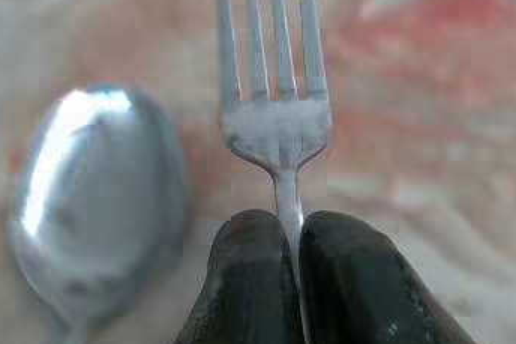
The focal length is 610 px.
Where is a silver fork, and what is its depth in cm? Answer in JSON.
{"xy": [279, 132], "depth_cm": 13.3}
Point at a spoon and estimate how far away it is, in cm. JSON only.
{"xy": [99, 211], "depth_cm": 13.4}
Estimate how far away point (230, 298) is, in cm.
7.1
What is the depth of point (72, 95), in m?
0.184
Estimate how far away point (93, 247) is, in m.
0.132
